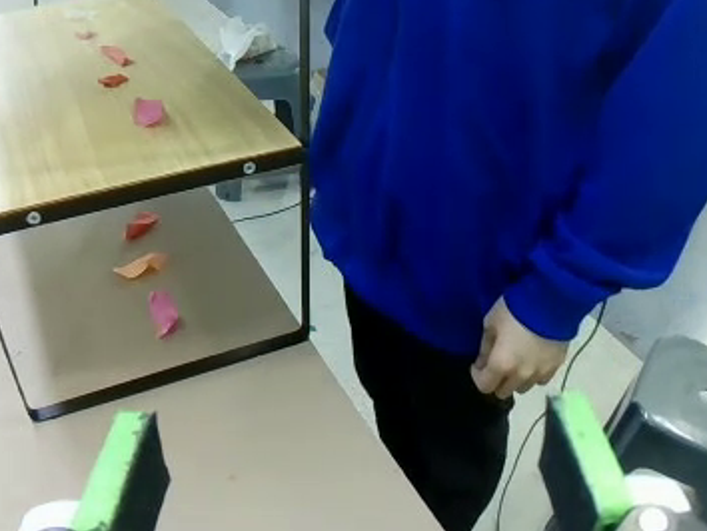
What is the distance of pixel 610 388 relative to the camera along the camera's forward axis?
1632 mm

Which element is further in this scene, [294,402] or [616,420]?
[616,420]

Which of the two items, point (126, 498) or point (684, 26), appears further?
point (684, 26)

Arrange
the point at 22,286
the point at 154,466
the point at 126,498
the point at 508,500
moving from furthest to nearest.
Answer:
the point at 508,500
the point at 22,286
the point at 154,466
the point at 126,498

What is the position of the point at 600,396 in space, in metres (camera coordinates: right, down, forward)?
(0.583, 0.314, 1.618)

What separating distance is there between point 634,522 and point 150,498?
0.09m

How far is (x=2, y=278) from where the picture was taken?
0.56 metres

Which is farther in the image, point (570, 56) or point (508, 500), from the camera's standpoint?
point (508, 500)

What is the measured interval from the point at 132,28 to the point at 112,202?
270 mm

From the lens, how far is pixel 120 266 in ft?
1.92

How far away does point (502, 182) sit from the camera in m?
0.55

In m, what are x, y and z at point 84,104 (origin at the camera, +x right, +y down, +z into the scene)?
(-0.185, -0.110, 0.463)

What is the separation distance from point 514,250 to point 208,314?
9.79 inches

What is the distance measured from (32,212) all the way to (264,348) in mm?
205

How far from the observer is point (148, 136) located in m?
0.43

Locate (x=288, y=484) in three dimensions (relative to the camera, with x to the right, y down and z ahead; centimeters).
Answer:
(-3.9, 13.4, 42.4)

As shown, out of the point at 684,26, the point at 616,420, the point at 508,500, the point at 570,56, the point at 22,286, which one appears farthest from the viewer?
the point at 508,500

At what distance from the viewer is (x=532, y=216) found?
54.8 cm

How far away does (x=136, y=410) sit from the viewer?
462 mm

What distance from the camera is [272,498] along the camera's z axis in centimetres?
41.6

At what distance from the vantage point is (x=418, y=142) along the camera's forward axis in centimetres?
59.0

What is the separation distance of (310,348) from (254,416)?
75 millimetres

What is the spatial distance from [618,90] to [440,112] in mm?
153
